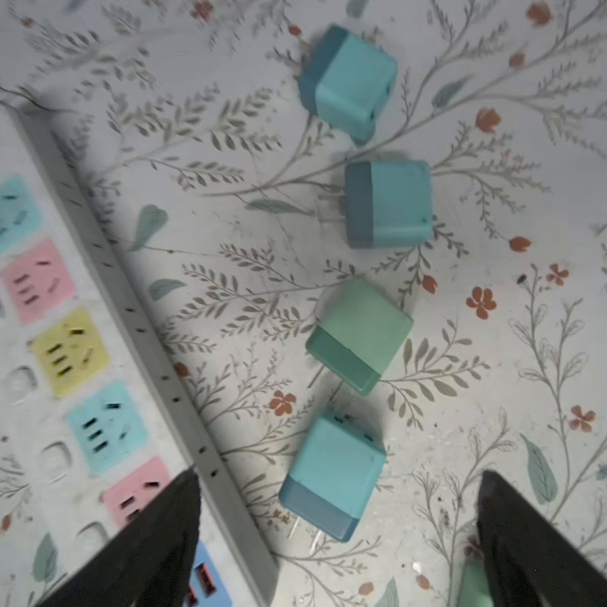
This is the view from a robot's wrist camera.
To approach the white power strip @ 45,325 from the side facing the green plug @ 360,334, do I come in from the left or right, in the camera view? right
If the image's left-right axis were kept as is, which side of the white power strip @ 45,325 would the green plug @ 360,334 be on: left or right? right
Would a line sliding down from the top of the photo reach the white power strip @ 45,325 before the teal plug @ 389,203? no
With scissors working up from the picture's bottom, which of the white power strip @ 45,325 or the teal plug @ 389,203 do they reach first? the white power strip
